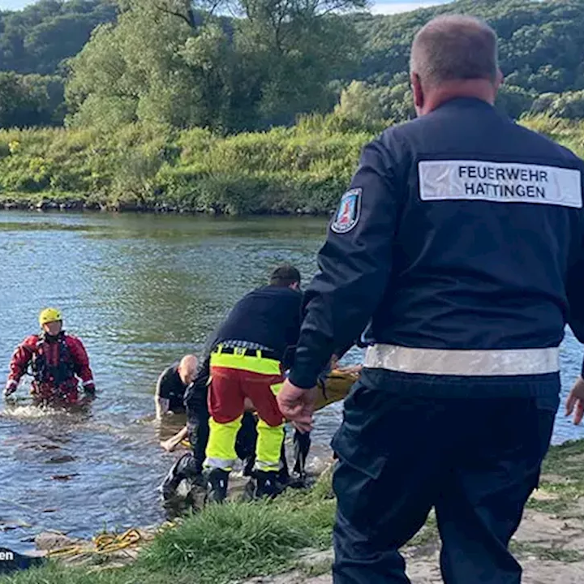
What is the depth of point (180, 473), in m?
7.53
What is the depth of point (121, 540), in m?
5.97
